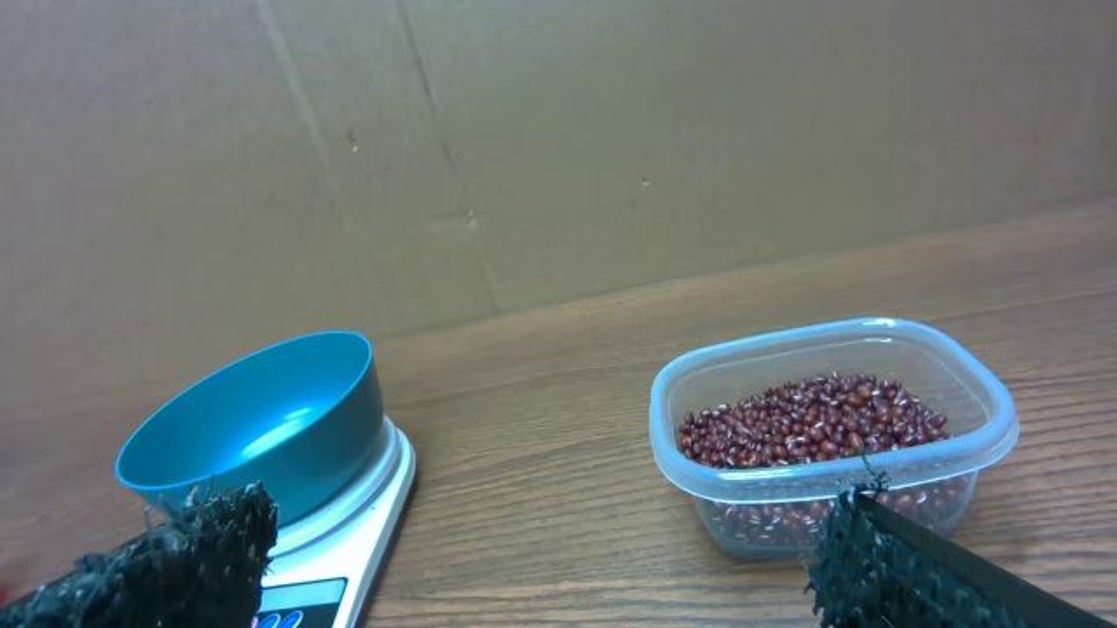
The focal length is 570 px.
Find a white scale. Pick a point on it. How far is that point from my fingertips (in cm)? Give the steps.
Where the fingertips would meet: pixel (552, 519), depth ≈ 9.5 cm
White scale: pixel (332, 548), depth ≈ 34.8 cm
Ahead = object depth - fingertip depth = 34.8 - 9.5 = 25.3 cm
Right of the fingertips ≈ -13.6 cm
Down from the fingertips ≈ 11.2 cm
Total distance = sqrt(ahead^2 + right^2 + down^2) = sqrt(25.3^2 + (-13.6)^2 + 11.2^2) = 30.8 cm
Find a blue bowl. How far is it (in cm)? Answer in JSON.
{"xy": [276, 421], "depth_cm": 44.7}
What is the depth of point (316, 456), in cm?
33.7
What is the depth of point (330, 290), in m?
0.678
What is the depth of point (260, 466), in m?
0.315
